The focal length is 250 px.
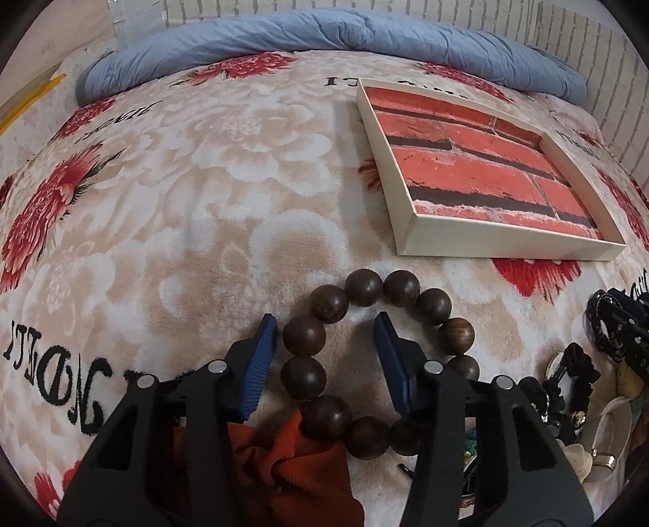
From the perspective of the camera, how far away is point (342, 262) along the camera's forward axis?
139 mm

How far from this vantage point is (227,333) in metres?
0.113

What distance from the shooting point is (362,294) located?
117mm

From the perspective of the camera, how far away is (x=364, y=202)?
0.166 meters

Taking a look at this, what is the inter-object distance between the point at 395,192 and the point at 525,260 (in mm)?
116

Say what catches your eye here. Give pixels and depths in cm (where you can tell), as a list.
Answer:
- white tray (410, 202): 11.6 cm
- rolled blue duvet (324, 36)
- wooden bead bracelet (405, 290)
- white brick wall (568, 32)

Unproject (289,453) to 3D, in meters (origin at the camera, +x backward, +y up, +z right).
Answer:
(-0.066, -0.067, -0.012)

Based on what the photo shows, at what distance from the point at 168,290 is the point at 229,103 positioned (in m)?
0.268

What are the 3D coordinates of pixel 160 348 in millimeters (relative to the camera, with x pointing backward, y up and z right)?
(-104, -47, -85)

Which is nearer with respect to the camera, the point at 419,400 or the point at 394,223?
the point at 419,400

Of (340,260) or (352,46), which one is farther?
(352,46)

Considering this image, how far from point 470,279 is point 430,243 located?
0.039m

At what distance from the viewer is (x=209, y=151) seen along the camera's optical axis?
0.198 metres

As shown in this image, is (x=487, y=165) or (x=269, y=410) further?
(x=487, y=165)

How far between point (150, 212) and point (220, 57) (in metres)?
0.632

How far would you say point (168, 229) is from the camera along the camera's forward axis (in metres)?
0.147

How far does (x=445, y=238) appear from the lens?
124 millimetres

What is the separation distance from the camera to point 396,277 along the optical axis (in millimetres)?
121
